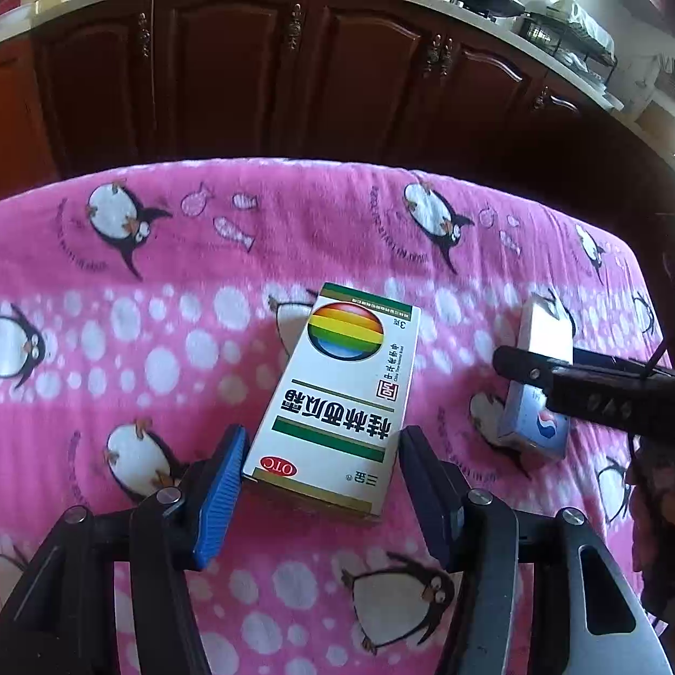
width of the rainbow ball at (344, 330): 3.1 centimetres
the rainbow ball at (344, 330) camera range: 13.7 centimetres
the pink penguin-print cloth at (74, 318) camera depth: 15.3 centimetres
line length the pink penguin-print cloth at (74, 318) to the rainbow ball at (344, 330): 15.4 centimetres
